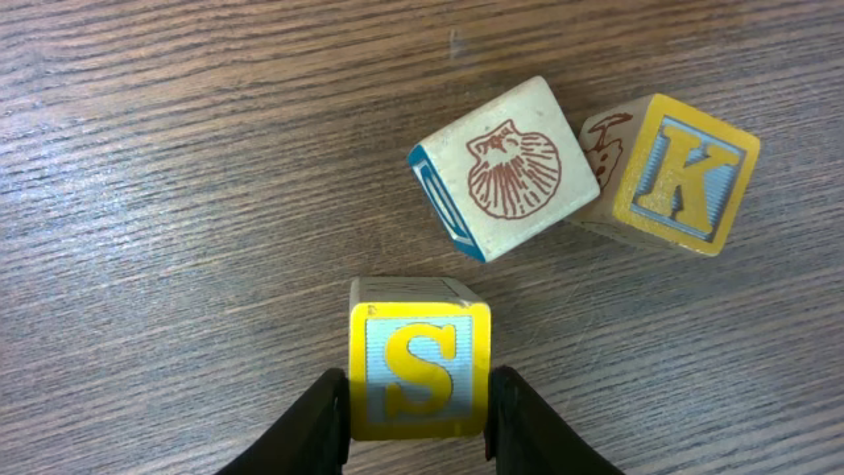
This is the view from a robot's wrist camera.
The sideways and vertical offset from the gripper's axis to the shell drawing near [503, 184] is 2 cm to the right and 4 cm up.
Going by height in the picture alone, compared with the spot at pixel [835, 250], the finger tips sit lower.
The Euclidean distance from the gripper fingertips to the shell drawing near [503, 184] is 5 cm.
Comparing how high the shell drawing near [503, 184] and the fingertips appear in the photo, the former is higher.
